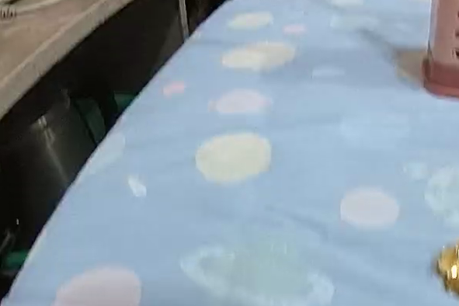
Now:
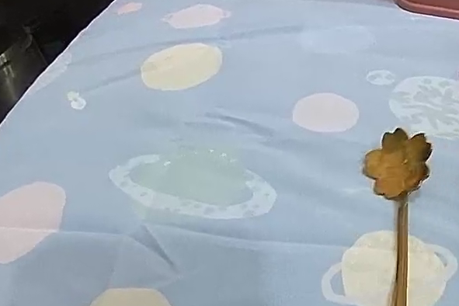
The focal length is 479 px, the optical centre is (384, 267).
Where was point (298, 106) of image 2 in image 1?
[345, 202]
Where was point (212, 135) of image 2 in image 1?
[271, 229]
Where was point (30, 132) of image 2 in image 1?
[95, 215]
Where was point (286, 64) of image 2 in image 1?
[331, 156]
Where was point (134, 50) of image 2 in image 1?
[186, 136]
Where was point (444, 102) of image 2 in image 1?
out of view
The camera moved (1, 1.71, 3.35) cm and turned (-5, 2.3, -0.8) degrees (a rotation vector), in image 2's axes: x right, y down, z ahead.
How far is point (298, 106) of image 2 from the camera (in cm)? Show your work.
Match in image 1: (345, 202)
Lens distortion: too large to triangulate
Depth by eye ≈ 20.4 cm
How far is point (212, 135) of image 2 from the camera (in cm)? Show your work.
Match in image 1: (271, 229)
Lens distortion: too large to triangulate
Depth by eye ≈ 18.8 cm
